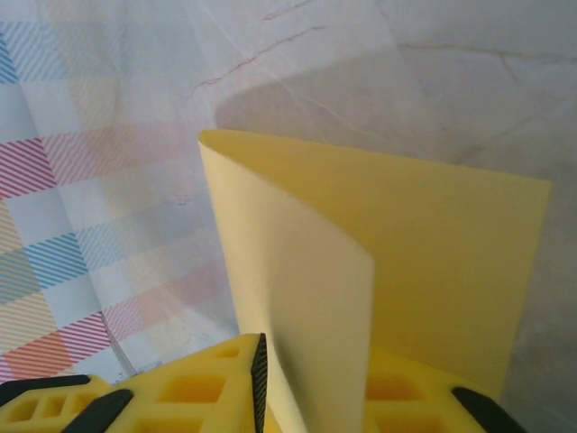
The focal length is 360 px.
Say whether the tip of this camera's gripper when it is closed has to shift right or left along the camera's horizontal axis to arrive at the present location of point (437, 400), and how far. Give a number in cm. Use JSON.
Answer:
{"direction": "right", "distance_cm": 2.4}

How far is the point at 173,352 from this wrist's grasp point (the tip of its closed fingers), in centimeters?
23.2

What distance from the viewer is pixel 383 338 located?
80mm

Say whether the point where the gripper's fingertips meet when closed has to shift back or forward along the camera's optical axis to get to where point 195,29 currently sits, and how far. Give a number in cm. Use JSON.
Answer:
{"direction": "forward", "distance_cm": 2.0}

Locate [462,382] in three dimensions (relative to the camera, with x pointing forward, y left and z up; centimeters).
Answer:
(6.3, -3.2, -3.0)

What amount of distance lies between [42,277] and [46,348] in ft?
0.46

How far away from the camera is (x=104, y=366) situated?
2.372 ft

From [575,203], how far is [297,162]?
5.1 cm

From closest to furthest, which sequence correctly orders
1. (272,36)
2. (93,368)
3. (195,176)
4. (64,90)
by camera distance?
(272,36) → (195,176) → (64,90) → (93,368)

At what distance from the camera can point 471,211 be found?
0.197 feet

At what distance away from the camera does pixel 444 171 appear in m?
0.06

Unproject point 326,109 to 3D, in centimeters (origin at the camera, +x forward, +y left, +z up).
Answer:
(8.1, -1.0, 2.5)

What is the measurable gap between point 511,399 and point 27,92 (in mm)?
607

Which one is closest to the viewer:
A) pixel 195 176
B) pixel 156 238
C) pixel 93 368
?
pixel 195 176

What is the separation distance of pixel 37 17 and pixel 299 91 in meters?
0.31

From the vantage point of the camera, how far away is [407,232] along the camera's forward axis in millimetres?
67

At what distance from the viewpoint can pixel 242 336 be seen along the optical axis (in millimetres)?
85

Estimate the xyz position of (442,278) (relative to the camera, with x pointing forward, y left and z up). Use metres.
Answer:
(0.067, -0.030, -0.012)

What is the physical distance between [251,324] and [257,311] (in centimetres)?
1.5

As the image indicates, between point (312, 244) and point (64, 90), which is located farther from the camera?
point (64, 90)

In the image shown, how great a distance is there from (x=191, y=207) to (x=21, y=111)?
56.6 centimetres

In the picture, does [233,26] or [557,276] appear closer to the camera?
[557,276]

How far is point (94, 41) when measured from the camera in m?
0.19

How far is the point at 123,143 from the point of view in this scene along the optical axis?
21.0 centimetres

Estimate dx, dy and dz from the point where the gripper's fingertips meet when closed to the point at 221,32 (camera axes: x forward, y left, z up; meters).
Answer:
(0.010, 0.020, 0.089)

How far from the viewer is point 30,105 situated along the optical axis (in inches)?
19.99

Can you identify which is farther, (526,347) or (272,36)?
(272,36)
